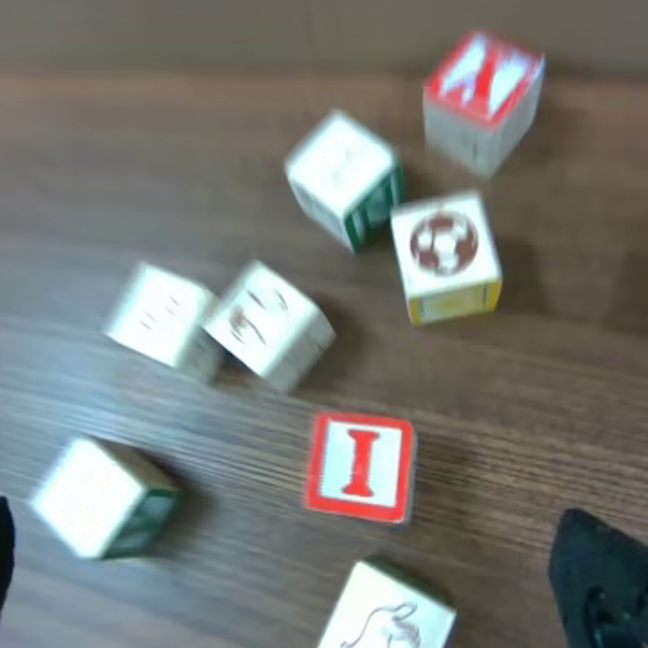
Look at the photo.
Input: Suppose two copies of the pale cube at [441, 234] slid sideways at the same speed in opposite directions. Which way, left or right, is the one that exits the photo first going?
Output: Right
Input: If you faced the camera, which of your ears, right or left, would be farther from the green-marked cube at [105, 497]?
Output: Left
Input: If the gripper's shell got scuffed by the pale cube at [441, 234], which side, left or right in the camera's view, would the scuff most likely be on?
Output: Right
